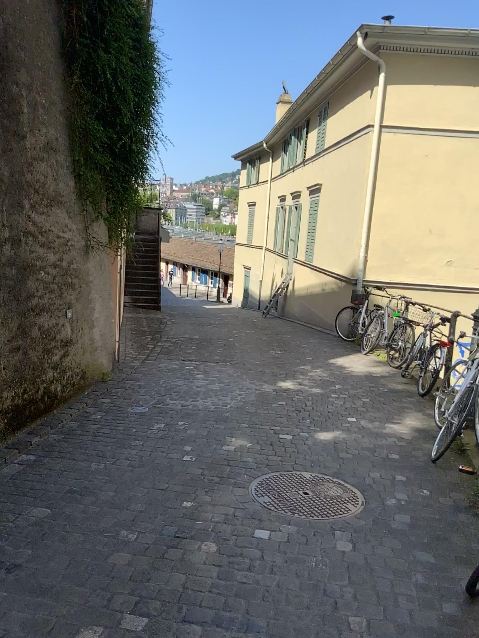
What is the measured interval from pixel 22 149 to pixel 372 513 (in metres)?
3.62

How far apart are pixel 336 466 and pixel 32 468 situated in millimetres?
2072

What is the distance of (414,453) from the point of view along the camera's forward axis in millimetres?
4086

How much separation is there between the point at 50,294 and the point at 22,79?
5.74ft

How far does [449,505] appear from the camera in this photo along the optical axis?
3211mm

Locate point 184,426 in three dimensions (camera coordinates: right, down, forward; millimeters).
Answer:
(-475, 927, 4504)

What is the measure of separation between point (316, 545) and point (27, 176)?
3.47 metres

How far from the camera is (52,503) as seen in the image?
2.99 m

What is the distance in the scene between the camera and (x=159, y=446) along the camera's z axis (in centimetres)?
399

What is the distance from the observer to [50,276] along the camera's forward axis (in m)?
4.68

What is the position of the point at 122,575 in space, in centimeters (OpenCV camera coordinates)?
(-52, 114, 233)

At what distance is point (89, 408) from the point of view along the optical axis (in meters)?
4.84

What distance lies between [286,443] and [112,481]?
1483 millimetres

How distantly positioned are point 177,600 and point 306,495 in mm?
1283

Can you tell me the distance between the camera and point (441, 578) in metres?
2.44

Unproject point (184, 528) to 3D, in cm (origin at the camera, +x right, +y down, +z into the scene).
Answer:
(-29, 111, 278)

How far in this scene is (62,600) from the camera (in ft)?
7.07

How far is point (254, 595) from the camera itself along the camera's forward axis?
2.24 metres
